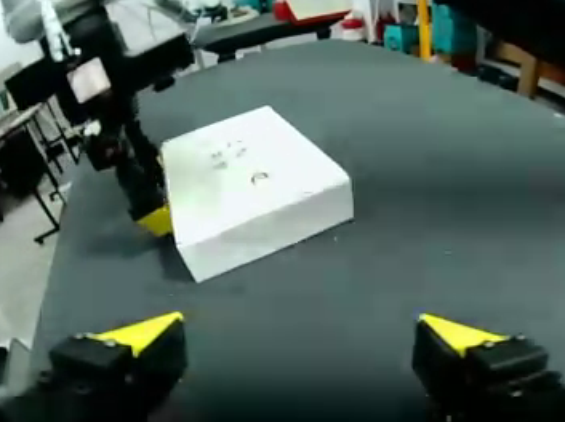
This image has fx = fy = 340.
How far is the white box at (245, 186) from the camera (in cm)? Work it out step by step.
Actual size ~ 13.9 cm
Edge pixels: (172, 216), (325, 156)
Size in the image = sqrt((325 - 172)**2 + (216 - 156)**2) = 164 px
Depth = focal length * actual size / size in the image = 340 * 13.9 / 164 = 28.8 cm
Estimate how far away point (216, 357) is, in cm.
19.8
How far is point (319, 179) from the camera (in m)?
0.262
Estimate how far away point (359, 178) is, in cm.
33.3
